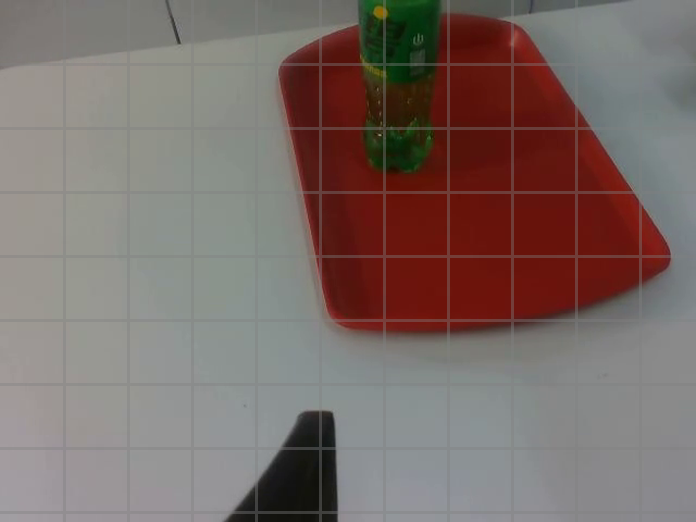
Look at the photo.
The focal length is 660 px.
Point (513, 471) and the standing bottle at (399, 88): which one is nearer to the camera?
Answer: point (513, 471)
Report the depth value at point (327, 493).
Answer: around 9.6 cm
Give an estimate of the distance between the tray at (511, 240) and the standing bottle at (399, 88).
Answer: around 14.5 cm
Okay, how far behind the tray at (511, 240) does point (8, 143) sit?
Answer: around 10.7 cm
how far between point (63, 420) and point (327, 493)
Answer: around 39.6 cm
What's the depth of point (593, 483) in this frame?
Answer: around 39.9 cm
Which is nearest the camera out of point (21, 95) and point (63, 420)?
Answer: point (63, 420)
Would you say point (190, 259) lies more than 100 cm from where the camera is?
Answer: no
